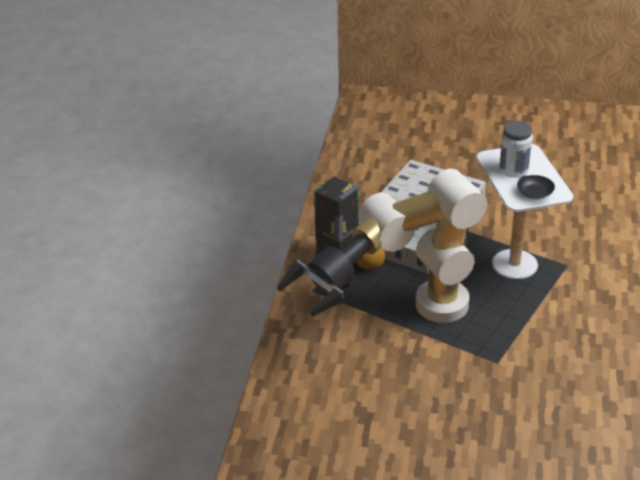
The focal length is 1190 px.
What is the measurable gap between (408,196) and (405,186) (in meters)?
0.041

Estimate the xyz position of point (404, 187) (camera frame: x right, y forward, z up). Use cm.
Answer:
(20.1, 282.6, 12.5)

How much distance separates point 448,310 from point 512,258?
0.236m

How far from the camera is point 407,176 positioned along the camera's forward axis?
2.861 metres

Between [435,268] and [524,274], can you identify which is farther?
[524,274]

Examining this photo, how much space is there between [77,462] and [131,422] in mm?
183

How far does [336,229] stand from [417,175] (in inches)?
13.96

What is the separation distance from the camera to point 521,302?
2.576 meters

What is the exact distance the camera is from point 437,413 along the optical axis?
7.630 feet

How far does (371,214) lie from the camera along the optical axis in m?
2.444

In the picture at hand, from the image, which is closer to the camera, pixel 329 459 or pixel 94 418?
pixel 329 459

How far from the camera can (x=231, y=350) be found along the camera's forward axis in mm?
3363

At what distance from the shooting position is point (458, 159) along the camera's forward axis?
3011 mm

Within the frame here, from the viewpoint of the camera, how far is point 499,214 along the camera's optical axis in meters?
2.826

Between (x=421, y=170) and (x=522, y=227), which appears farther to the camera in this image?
(x=421, y=170)

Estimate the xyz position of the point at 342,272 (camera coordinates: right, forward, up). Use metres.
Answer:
(0.045, 2.362, -0.065)

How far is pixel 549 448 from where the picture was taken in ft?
7.377
